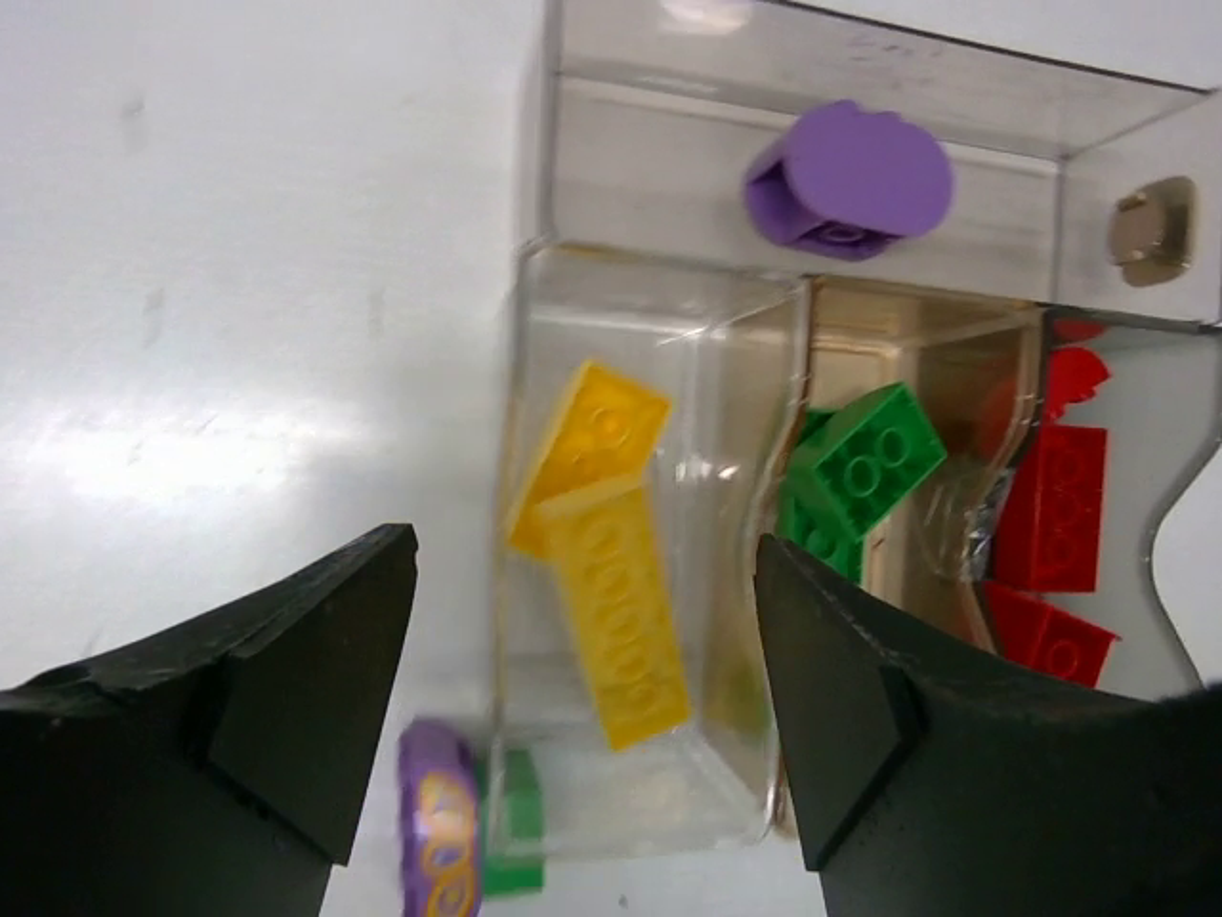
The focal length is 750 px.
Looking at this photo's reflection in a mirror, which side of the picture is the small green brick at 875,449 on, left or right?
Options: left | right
left
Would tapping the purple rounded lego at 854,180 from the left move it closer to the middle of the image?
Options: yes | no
no
